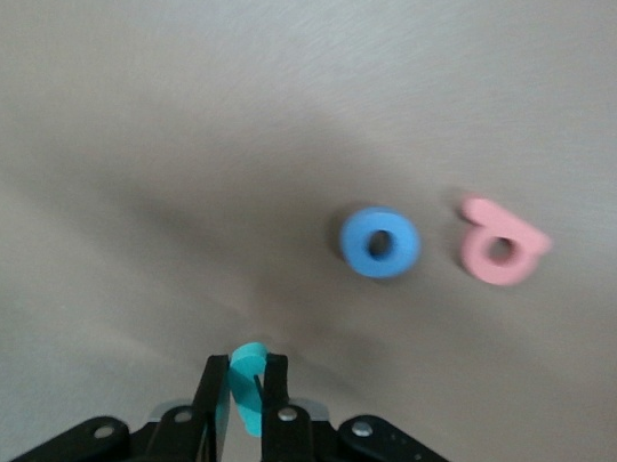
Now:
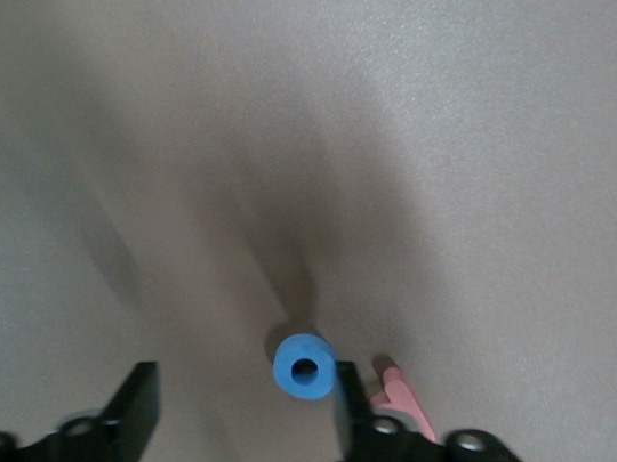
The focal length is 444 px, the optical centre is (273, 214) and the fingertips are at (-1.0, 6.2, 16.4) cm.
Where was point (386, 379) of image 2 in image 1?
[467, 207]
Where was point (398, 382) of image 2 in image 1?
[480, 203]
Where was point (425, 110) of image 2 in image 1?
out of view
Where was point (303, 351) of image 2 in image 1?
[368, 225]
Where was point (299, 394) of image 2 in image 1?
[388, 272]
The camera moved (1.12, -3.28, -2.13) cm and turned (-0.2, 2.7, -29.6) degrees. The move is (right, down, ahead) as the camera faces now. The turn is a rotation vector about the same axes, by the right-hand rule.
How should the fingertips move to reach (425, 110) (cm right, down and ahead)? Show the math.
Same point in image 1: out of view, so can't triangulate
Depth by eye ≈ 15.0 cm
Right of the camera = (x - centre x) × depth / focal length = (425 - 273) × 15.0 / 444 = 5.1 cm
Down from the camera = (y - centre y) × depth / focal length = (110 - 214) × 15.0 / 444 = -3.5 cm
From the fingertips = (right, down, depth) - fingertips = (5.1, -3.5, 15.0) - (-1.0, 6.2, 16.4) = (6.1, -9.7, -1.4) cm
Would the fingertips close on that exact spot? no
